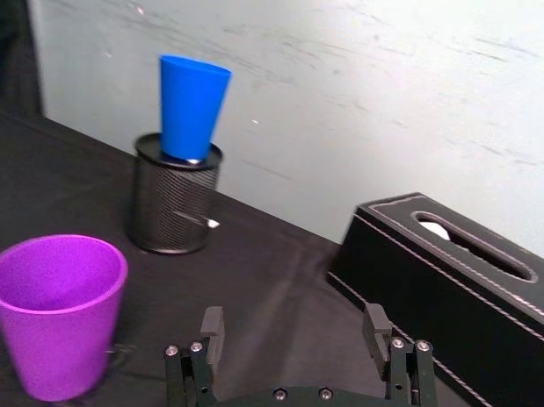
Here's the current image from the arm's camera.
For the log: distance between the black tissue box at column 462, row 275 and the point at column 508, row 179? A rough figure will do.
~41 centimeters

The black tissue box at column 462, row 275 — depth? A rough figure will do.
~26 centimeters

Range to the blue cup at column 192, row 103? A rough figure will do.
~29 centimeters

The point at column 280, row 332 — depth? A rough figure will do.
~29 centimeters

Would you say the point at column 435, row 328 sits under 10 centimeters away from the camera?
No

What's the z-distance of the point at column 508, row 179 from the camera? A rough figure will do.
~57 centimeters

